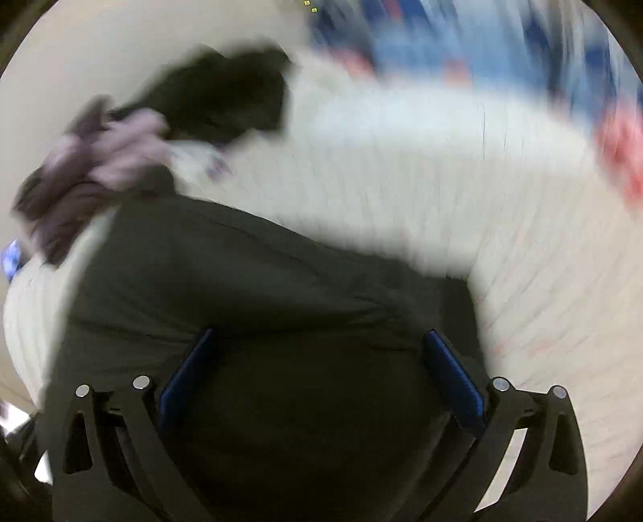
Input: how far away is pixel 254,304 from the camera in this shot
Measure in metres. Leave out the unit.
Output: 0.125
Input: How far is pixel 341,93 from the white quilt at pixel 442,181? Measure in metres. Leave out the unit.
Output: 0.400
Input: Quick one: how much further out is pixel 304,188 than the white quilt at pixel 442,181? Measure in metres. Leave out the unit.
Output: 0.070
